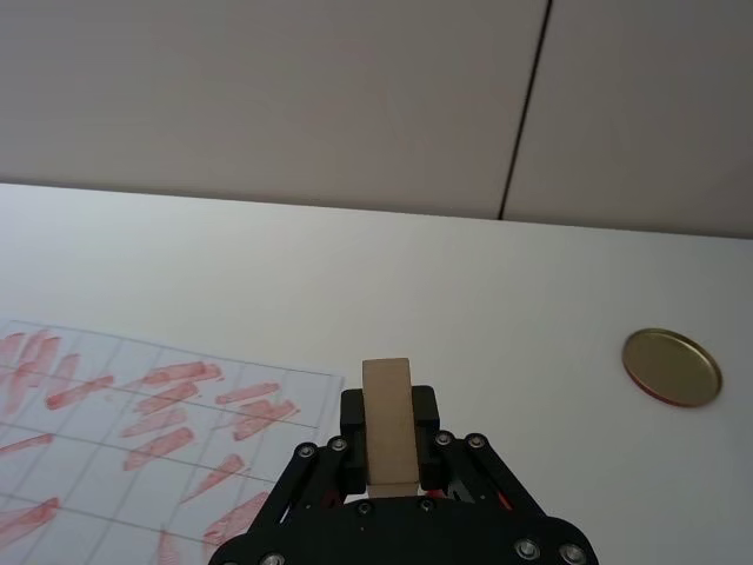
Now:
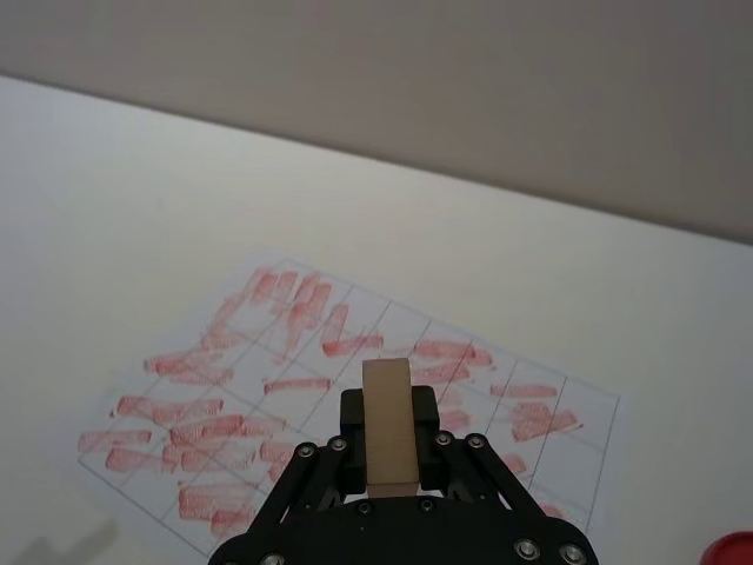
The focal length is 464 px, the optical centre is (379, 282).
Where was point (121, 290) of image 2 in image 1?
out of view
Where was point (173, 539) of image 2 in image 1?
out of view
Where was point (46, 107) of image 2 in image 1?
out of view
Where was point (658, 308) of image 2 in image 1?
[374, 289]
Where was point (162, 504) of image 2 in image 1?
out of view
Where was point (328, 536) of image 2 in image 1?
on the gripper
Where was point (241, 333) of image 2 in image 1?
out of view
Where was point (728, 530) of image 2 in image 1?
hidden
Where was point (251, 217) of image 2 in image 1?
out of view
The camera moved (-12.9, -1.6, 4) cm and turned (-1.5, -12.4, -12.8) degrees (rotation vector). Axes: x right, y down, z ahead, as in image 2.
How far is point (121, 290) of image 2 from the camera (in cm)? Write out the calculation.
Same point in image 1: out of view, so can't triangulate
Depth by eye: about 35.9 cm
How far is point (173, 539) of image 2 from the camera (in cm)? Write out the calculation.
Same point in image 1: out of view, so can't triangulate
Depth by eye: about 25.7 cm
